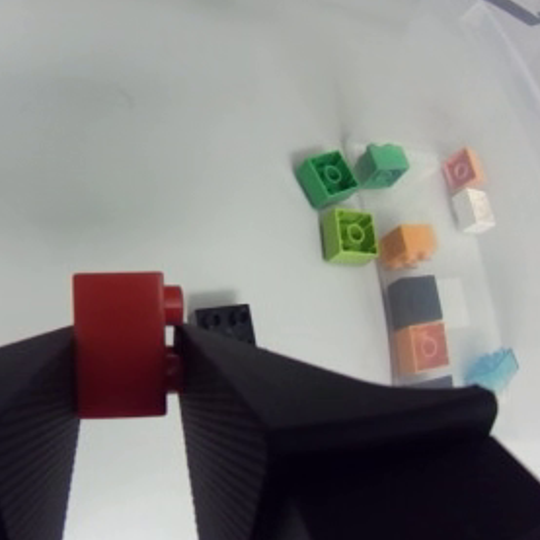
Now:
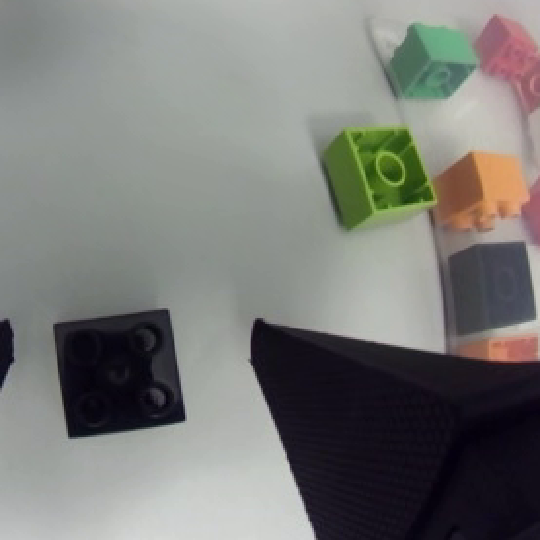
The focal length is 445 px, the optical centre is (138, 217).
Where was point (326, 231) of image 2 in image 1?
[316, 268]
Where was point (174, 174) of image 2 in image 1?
[236, 237]
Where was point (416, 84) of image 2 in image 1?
[370, 180]
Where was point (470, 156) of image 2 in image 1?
[400, 228]
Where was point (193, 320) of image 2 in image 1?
[249, 314]
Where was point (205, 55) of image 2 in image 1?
[249, 165]
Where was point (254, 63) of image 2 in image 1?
[276, 170]
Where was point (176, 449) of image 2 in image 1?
hidden
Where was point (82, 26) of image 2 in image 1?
[177, 142]
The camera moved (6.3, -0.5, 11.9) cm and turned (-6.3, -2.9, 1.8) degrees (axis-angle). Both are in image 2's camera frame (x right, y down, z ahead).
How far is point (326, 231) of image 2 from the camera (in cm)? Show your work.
Match in image 1: (316, 268)
Lens distortion: too large to triangulate
Estimated depth ≈ 14.9 cm
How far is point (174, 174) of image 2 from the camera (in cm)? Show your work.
Match in image 1: (236, 237)
Lens distortion: small
Corrected for the turn = (236, 237) rotated by (6.3, 2.9, -1.8) degrees = (260, 184)
Parallax in x = 260 - 174 = 86 px
Pixels from centre = 260 - 138 = 122 px
Depth = (focal length · move right - pixels from centre · move ahead) / parallax = (445 · 6.3 - 122 · 11.9) / 86 = (2803.5 - 1451.8) / 86 = 1351.7 / 86 = 15.7 cm
